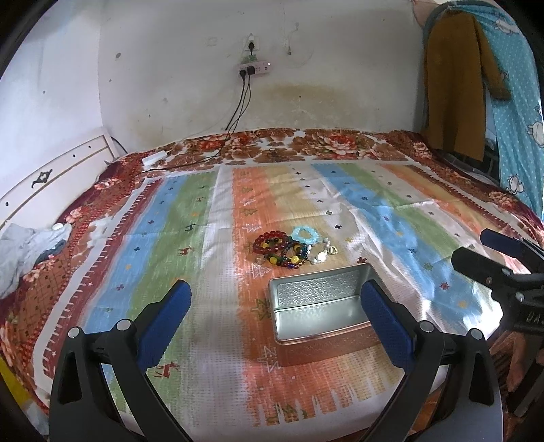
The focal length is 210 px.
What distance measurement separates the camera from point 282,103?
1019 millimetres

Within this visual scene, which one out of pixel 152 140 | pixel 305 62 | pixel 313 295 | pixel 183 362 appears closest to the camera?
pixel 183 362

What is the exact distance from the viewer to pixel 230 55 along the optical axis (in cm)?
82.3

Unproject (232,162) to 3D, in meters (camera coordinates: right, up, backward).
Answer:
(-0.190, 0.270, -0.872)

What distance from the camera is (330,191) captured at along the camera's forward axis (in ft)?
2.013

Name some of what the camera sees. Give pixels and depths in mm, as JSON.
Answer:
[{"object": "small gold clasp", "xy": [332, 251], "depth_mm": 394}, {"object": "red floral blanket", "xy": [306, 145], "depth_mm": 1005}, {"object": "power strip", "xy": [253, 69], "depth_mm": 845}]

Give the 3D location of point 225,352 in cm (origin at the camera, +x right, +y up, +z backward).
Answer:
(-6.4, -16.2, -22.4)

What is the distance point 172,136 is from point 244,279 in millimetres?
1073

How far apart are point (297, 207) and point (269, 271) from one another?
23.0cm

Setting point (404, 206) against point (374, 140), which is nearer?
point (404, 206)

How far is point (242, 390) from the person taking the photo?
0.180 metres

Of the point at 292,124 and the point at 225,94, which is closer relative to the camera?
the point at 225,94

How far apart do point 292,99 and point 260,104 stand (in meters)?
0.179

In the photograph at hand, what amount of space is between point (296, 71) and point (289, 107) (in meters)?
0.224

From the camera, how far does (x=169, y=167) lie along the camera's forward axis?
0.866 m

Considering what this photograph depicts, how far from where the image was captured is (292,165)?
0.824 m

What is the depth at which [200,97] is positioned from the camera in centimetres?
93.9

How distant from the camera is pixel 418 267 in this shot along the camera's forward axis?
337mm
